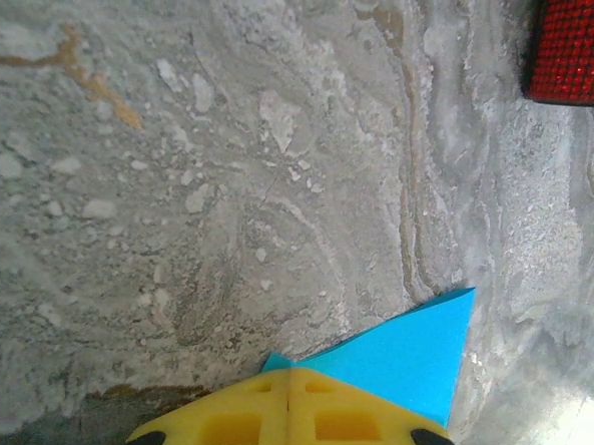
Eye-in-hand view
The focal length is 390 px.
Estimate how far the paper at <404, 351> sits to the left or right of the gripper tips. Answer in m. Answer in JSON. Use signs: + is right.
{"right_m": 0.037}
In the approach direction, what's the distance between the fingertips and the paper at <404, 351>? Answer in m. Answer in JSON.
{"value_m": 0.026}
